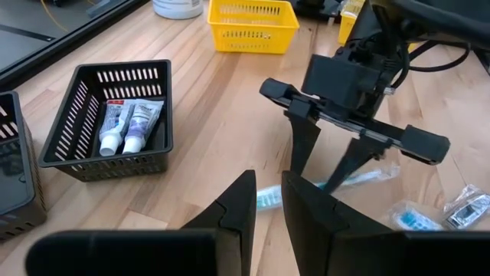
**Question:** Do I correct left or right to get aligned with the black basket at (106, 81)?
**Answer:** left

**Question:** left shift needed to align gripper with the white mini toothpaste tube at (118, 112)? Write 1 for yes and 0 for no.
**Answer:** 1

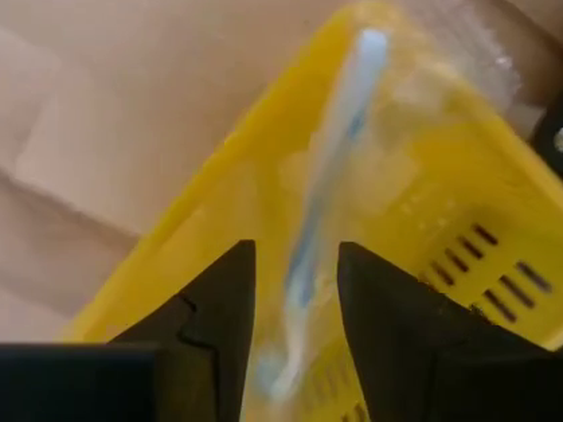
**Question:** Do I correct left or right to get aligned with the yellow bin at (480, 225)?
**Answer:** right

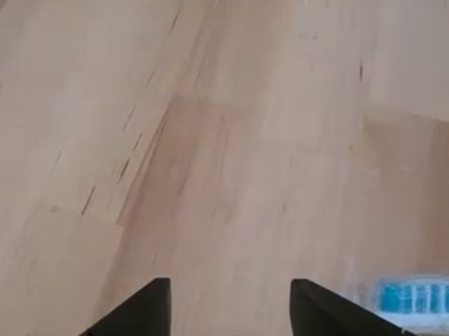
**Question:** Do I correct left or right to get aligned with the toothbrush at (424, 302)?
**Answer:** right

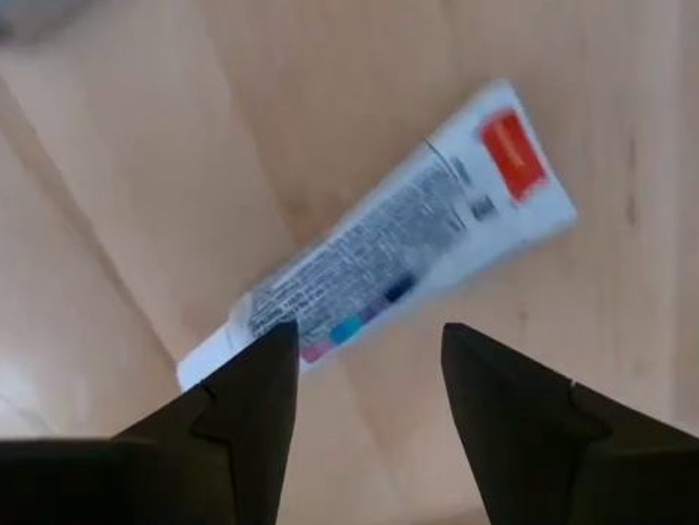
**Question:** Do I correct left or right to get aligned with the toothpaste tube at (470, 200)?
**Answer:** right

